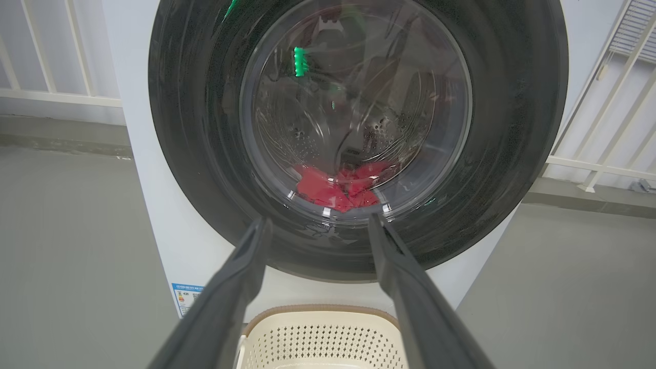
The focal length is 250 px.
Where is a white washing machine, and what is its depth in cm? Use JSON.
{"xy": [443, 76], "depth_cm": 30.0}
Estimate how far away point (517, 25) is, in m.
0.24
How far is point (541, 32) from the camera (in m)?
0.24
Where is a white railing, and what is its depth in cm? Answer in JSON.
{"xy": [46, 94], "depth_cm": 86.9}
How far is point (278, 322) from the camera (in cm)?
44.9
